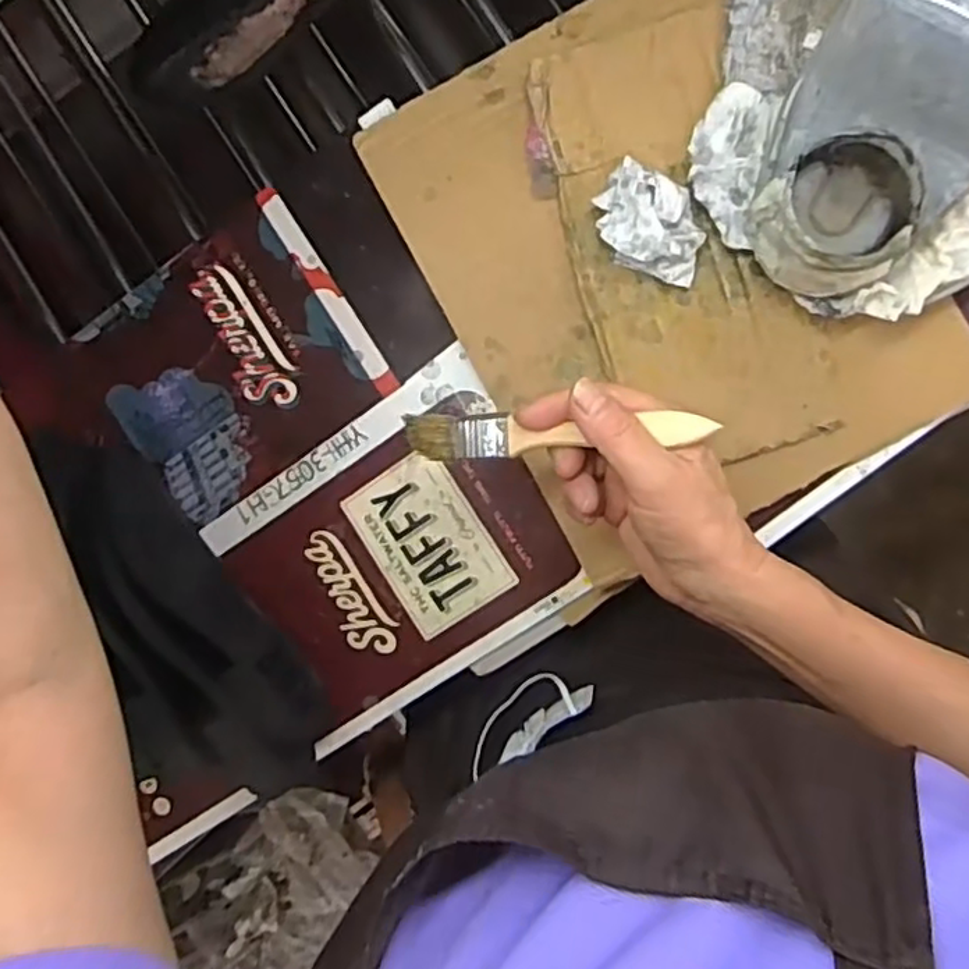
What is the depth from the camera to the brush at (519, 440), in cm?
38.6
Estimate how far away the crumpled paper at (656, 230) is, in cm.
45.8
